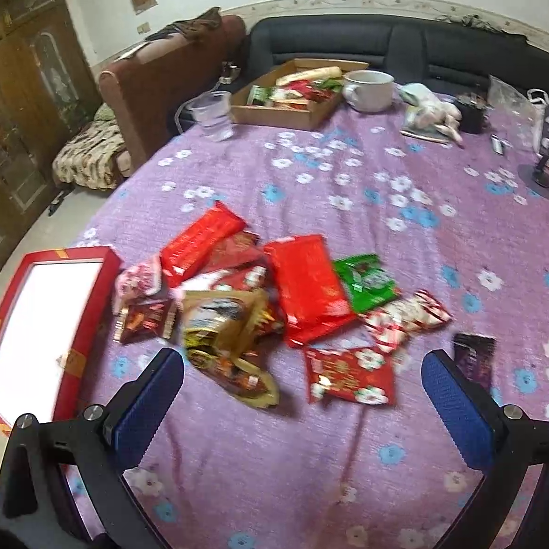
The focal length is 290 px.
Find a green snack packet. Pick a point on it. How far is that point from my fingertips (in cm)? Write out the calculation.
Where the fingertips would meet: at (303, 347), depth: about 12.9 cm
Green snack packet: at (369, 287), depth: about 24.3 cm
Forward = object depth - fingertip depth = 24.3 - 12.9 = 11.4 cm
Right of the fingertips: about 5.8 cm
Down from the fingertips: about -2.0 cm
Straight-line distance = sqrt(forward^2 + right^2 + down^2) = sqrt(11.4^2 + 5.8^2 + (-2.0)^2) = 12.9 cm
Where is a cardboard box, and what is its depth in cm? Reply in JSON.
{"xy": [242, 114], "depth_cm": 45.9}
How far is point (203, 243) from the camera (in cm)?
29.1
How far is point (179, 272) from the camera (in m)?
0.278
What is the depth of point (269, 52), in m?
1.238
